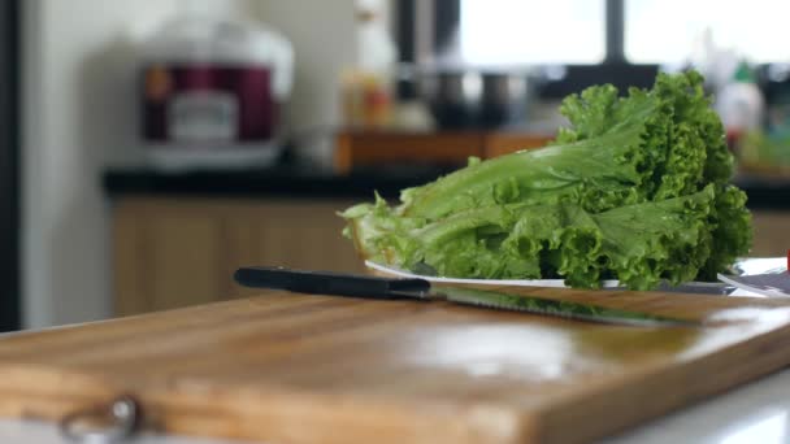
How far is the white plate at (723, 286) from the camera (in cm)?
120.6
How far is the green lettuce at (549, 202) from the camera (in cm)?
122.3
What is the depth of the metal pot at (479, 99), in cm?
350.2
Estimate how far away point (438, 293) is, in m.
1.057
